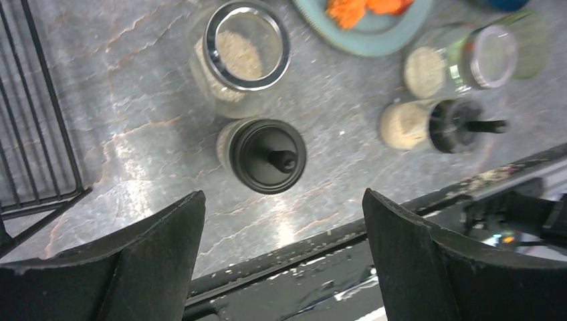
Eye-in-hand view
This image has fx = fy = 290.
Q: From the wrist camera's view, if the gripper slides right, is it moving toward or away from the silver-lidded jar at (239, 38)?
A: Away from
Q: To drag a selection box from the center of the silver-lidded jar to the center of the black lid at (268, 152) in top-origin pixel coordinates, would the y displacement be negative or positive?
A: Positive
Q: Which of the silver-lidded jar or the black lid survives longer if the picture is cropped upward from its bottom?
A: The silver-lidded jar
